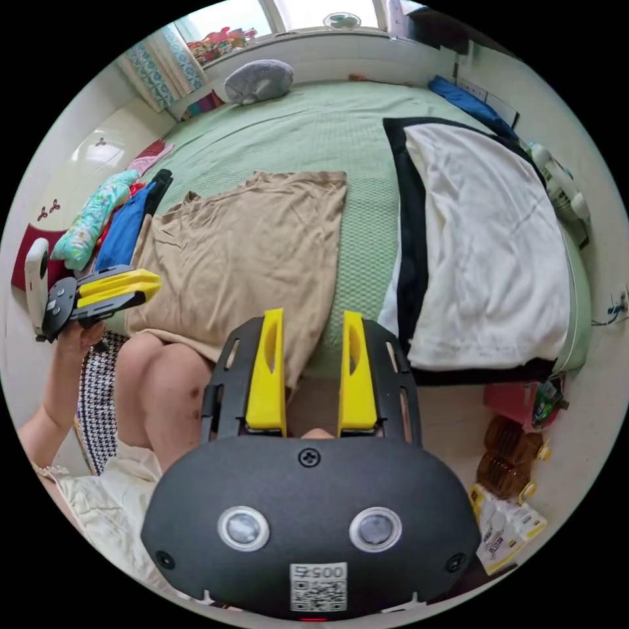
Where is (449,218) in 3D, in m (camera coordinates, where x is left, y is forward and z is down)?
(-0.105, 0.110, -0.079)

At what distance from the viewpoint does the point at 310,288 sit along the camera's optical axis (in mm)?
220

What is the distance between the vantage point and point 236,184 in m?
0.30

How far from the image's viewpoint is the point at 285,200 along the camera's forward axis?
0.26 metres

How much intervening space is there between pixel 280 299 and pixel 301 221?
0.392ft

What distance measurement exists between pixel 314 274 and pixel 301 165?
0.24 meters

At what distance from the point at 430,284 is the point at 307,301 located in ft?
0.46

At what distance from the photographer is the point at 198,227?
11.77 inches

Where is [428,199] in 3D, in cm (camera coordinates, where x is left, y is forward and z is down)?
(-10.4, 12.9, -10.9)

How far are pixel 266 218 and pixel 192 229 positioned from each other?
0.18m

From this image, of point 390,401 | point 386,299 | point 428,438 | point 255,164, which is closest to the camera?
point 390,401

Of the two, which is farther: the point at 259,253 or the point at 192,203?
the point at 192,203

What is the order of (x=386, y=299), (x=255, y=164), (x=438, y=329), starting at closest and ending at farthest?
(x=438, y=329) → (x=386, y=299) → (x=255, y=164)

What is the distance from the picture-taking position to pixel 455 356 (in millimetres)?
111

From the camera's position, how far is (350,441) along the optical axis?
4.8 cm

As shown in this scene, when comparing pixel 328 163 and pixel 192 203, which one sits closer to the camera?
pixel 328 163

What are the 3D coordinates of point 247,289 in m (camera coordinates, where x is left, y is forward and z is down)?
(0.095, 0.237, -0.039)

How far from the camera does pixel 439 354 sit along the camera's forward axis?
10.8 cm

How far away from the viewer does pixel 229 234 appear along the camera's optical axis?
271 millimetres

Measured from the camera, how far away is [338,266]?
0.22 m

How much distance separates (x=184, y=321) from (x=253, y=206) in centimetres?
23.0

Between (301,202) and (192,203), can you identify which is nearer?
(301,202)

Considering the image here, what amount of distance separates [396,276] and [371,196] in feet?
0.46
